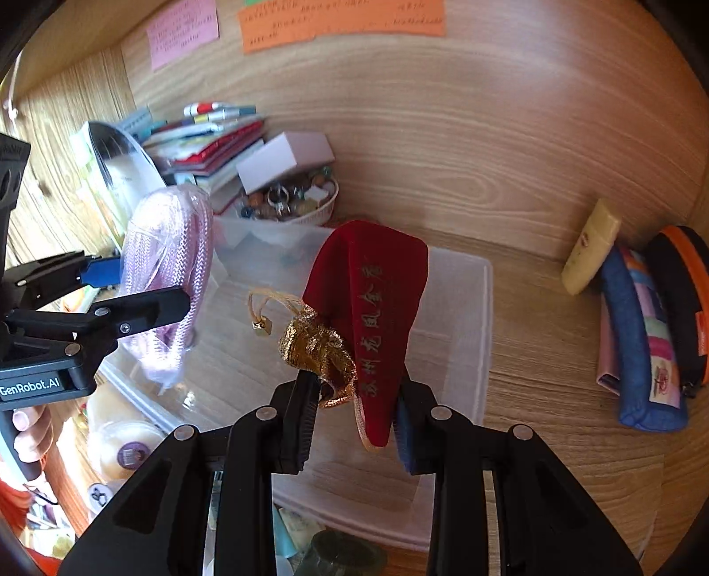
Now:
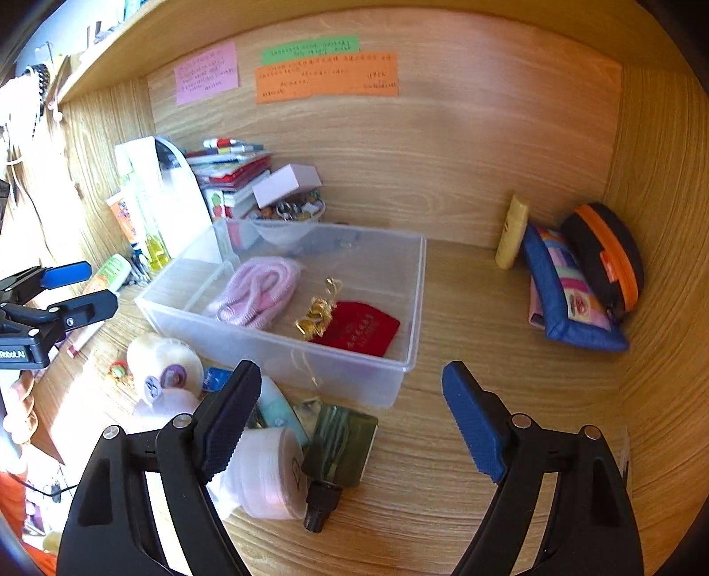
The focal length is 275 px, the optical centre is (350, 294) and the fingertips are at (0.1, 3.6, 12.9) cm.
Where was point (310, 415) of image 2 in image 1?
[300, 524]
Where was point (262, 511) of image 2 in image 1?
out of view
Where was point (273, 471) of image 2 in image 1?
out of view
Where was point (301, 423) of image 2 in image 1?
[288, 533]
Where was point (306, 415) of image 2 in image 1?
[295, 523]
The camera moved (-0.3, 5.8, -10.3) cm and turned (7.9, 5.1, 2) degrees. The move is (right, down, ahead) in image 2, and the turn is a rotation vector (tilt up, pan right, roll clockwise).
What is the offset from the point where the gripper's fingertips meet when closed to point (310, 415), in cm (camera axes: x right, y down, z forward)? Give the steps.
In image 1: (300, 524)
Lens distortion: too large to triangulate
Depth: about 20.1 cm
Right of the camera: about -3.2 cm
Down from the camera: about 9.6 cm
From the fingertips = (right, down, depth) - fingertips = (-3.2, 9.6, 20.1) - (0.1, 3.6, 12.9) = (-3.3, 6.0, 7.2) cm
Would the fingertips close on that exact spot? no
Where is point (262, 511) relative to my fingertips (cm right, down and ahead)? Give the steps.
In image 1: out of view, so can't triangulate
Depth: about 11.4 cm
Right of the camera: about -5.0 cm
Down from the camera: about 12.3 cm
From the fingertips = (right, down, depth) - fingertips = (-5.0, 12.3, 11.4) - (0.1, 3.6, 12.9) = (-5.1, 8.7, -1.5) cm
Would the fingertips close on that exact spot? no
